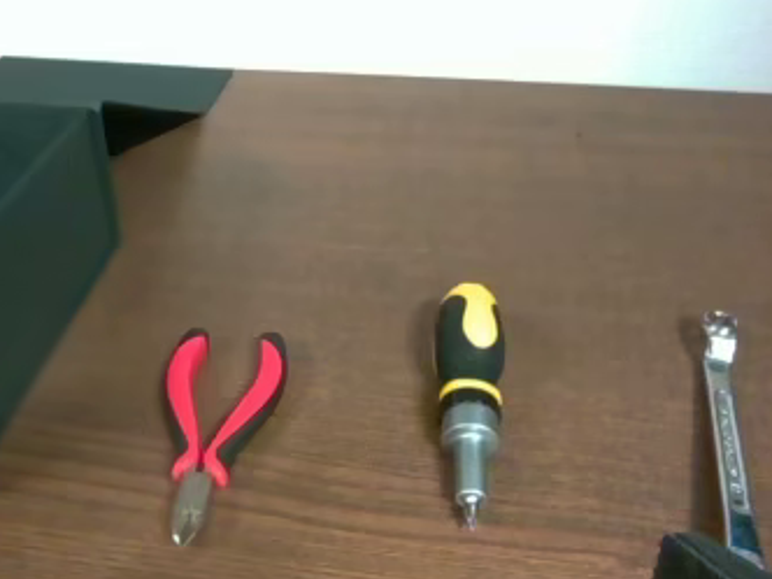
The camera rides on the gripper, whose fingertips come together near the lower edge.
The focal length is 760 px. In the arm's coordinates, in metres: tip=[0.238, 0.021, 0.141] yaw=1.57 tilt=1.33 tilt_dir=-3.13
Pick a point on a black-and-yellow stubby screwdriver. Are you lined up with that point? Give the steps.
Black-and-yellow stubby screwdriver: pixel (468, 394)
Spot straight below the gripper: below the picture
Offset right in the picture ≈ 0.069 m
Offset up in the picture ≈ 0.157 m
Picture right, in the arm's axes = (cos(yaw), sin(yaw)) = (cos(1.57), sin(1.57)) = (0.001, 1.000)
Picture up, in the arm's axes = (-sin(yaw), cos(yaw)) = (-1.000, 0.001)
Move = offset right × picture right + offset up × picture up = 0.069 × (0.001, 1.000) + 0.157 × (-1.000, 0.001) = (-0.157, 0.069) m
New position = tip + move = (0.238, 0.021) + (-0.157, 0.069) = (0.081, 0.090) m
Distance to move = √((-0.157)² + 0.069²) = 0.171 m
Lined up (within 0.02 m)? 0.171 ≥ 0.02, so no
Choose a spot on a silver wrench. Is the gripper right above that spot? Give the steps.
Silver wrench: pixel (733, 435)
Spot straight below the gripper: below the picture
Offset right in the picture ≈ 0.179 m
Offset up in the picture ≈ 0.152 m
Picture right, in the arm's axes = (cos(yaw), sin(yaw)) = (cos(1.57), sin(1.57)) = (0.001, 1.000)
Picture up, in the arm's axes = (-sin(yaw), cos(yaw)) = (-1.000, 0.001)
Move = offset right × picture right + offset up × picture up = 0.179 × (0.001, 1.000) + 0.152 × (-1.000, 0.001) = (-0.152, 0.179) m
New position = tip + move = (0.238, 0.021) + (-0.152, 0.179) = (0.086, 0.200) m
Distance to move = √((-0.152)² + 0.179²) = 0.235 m
Lined up (within 0.02 m)? 0.235 ≥ 0.02, so no
